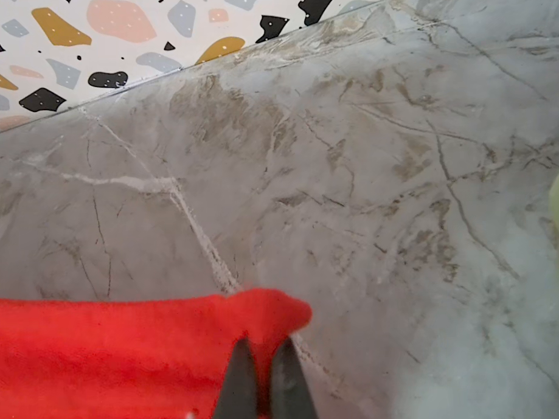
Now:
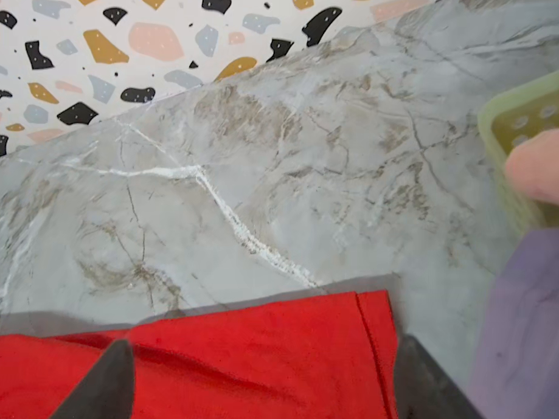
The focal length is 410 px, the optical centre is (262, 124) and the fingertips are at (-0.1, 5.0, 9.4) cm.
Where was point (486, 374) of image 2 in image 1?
out of view
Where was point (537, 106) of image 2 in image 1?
out of view
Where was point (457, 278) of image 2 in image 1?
[495, 374]
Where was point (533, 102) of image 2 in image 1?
out of view
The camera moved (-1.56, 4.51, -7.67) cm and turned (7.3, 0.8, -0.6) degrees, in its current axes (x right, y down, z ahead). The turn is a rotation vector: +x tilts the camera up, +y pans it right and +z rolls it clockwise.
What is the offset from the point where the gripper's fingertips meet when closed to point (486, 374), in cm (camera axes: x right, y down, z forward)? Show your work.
Match in image 1: out of view, so can't triangulate
Depth by eye ≈ 15.7 cm
Right of the camera ≈ 8.6 cm
Down from the camera ≈ 9.0 cm
From the fingertips = (right, down, depth) − fingertips = (8.6, 9.0, 15.7) − (-0.1, 5.0, 9.4) = (8.7, 4.0, 6.3) cm
Would the fingertips close on that exact spot? no
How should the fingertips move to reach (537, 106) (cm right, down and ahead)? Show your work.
Match in image 1: out of view, so can't triangulate
Depth by eye ≈ 21.6 cm
Right of the camera = (x − centre x) × depth / focal length = (537 − 262) × 21.6 / 410 = 14.5 cm
Down from the camera = (y − centre y) × depth / focal length = (106 − 124) × 21.6 / 410 = -0.9 cm
From the fingertips = (right, down, depth) − fingertips = (14.5, -0.9, 21.6) − (-0.1, 5.0, 9.4) = (14.6, -5.9, 12.2) cm
Would the fingertips close on that exact spot? no
